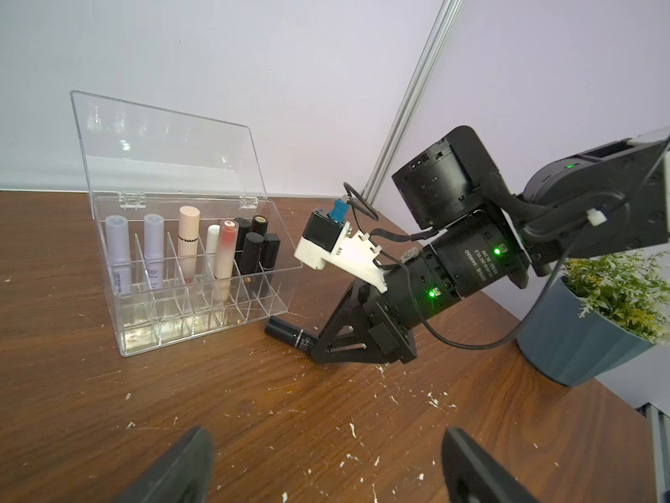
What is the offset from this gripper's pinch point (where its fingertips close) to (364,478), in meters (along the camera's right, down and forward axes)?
(0.028, 0.123, 0.138)

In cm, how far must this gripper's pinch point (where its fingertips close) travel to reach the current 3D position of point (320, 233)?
17.6

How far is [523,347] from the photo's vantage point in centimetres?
47.8

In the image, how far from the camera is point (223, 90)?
0.487 metres

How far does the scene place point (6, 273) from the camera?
0.262 m

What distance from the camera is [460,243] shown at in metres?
0.233

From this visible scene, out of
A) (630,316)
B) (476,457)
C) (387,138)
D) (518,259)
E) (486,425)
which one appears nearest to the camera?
(476,457)

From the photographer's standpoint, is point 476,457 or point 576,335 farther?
point 576,335

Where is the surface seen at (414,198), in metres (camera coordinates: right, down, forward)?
(0.063, -0.038, 0.233)

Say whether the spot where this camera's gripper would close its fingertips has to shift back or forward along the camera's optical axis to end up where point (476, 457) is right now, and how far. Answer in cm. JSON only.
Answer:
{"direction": "back", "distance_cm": 1.7}

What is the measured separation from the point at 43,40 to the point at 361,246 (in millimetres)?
439

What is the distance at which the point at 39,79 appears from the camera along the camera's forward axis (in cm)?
35.0

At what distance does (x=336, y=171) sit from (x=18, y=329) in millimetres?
642

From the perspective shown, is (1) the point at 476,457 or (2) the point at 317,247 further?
(2) the point at 317,247

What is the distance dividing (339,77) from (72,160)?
19.19 inches

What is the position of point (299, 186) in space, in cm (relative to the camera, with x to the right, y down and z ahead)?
(-8.9, -14.4, 70.0)

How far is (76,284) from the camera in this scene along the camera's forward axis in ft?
0.917

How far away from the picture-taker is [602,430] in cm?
40.0

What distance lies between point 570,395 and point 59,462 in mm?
615

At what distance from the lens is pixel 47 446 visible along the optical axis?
6.81 inches

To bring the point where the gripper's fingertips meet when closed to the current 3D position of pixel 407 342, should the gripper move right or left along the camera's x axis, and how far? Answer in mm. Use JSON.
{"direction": "right", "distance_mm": 67}

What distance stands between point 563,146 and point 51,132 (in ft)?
2.689

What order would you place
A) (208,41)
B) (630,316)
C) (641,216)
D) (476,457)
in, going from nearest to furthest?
(476,457) < (641,216) < (630,316) < (208,41)

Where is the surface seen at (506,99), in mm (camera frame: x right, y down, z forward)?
(345, -285, 610)

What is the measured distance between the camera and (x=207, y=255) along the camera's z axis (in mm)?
311

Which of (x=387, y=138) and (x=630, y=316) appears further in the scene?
(x=387, y=138)

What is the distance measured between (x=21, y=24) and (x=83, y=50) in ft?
0.175
